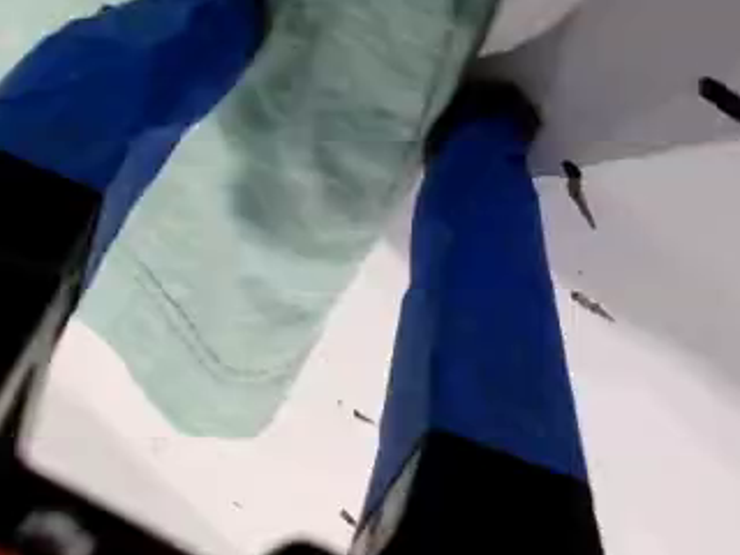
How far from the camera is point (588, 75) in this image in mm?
123

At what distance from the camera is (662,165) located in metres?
0.13

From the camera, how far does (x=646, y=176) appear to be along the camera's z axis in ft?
0.42

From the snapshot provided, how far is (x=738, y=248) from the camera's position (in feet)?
0.42

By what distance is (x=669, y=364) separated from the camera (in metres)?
0.14

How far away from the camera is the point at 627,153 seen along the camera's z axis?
0.13m

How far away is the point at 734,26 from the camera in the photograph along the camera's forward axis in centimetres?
11.0
